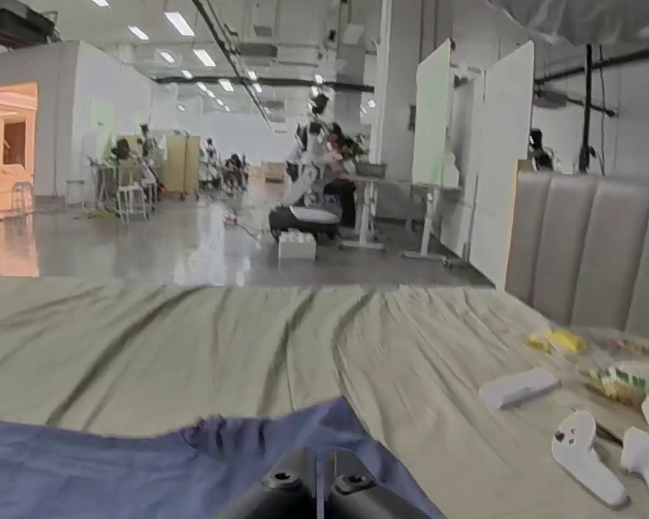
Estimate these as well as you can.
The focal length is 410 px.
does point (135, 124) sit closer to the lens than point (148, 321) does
no
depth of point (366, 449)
around 43.1 cm
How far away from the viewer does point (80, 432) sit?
around 39.4 cm
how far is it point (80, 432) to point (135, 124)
around 743.2 cm
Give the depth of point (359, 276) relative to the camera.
around 319.7 cm
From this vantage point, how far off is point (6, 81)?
around 512.6 cm
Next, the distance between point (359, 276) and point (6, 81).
around 664.4 cm
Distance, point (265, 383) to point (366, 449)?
around 19.1 cm
